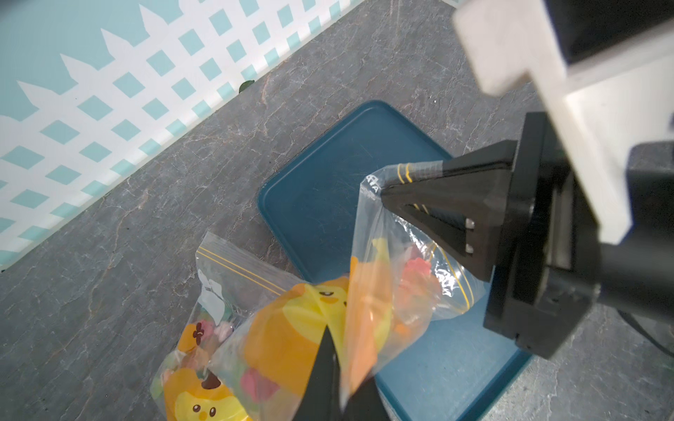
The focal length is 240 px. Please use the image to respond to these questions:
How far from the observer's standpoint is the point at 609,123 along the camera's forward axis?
0.227 ft

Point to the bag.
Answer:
(372,255)

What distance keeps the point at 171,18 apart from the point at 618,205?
0.54 metres

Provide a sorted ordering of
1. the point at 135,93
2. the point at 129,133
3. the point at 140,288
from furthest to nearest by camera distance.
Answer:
the point at 129,133 > the point at 135,93 > the point at 140,288

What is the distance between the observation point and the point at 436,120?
0.40 meters

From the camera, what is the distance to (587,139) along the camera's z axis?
72 mm

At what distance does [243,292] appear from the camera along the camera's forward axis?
278 mm

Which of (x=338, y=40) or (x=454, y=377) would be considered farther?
(x=338, y=40)

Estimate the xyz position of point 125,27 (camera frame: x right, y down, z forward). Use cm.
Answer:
(-31.6, -24.3, 34.5)

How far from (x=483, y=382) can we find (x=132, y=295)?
48.3 centimetres

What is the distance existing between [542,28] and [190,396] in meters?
0.38

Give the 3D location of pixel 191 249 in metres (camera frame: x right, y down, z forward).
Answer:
(-0.234, 0.067, 0.368)

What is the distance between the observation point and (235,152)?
0.42m

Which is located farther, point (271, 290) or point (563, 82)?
point (271, 290)

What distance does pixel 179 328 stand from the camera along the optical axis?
32.8 cm

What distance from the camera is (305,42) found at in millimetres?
550

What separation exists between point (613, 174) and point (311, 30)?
2.019ft

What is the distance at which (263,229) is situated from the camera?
0.36m

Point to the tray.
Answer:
(321, 190)
